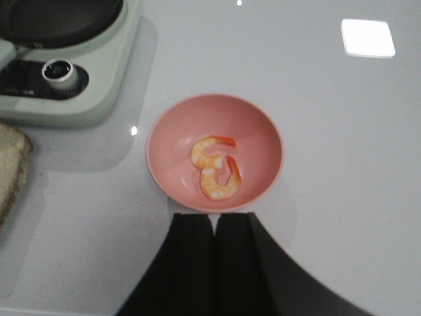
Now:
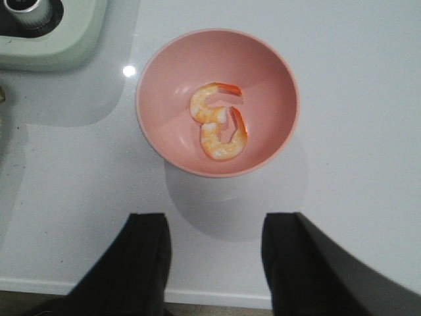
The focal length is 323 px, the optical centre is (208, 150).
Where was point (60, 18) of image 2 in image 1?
[86, 85]
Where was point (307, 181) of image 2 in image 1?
[295, 221]
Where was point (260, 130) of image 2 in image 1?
[251, 174]
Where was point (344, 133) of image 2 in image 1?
[325, 179]
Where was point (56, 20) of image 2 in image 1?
[82, 86]
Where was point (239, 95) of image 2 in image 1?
[234, 145]
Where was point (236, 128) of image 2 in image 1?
[231, 173]
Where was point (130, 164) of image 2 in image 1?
[138, 205]
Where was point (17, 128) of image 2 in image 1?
[39, 174]
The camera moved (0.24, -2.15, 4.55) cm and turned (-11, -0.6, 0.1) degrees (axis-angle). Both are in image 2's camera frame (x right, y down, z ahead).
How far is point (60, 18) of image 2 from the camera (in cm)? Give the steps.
In image 1: (86, 85)
Lens distortion: small
With the camera's turn undone = (86, 85) rotated by (11, 0.6, -0.1) degrees = (83, 18)
Disparity in x = 83 - 60 = 23 px
Pixels from centre = 83 - 208 = -125 px
Depth = (focal length × move right - pixels from centre × move ahead) / disparity = (323 × 0.24 - (-125) × 4.55) / 23 = (77.52 - (-568.75)) / 23 = 646.27 / 23 = 28.1 cm
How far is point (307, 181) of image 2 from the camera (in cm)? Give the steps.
In image 1: (295, 221)
Lens distortion: small
With the camera's turn undone = (295, 221) rotated by (11, 0.6, -0.1) degrees = (297, 158)
Disparity in y = 158 - 181 = -23 px
Pixels from centre = 158 - 150 = 8 px
Depth = (focal length × move down - pixels from centre × move ahead) / disparity = (323 × (-2.15) - 8 × 4.55) / (-23) = (-694.45 - 36.4) / (-23) = -730.85 / (-23) = 31.8 cm
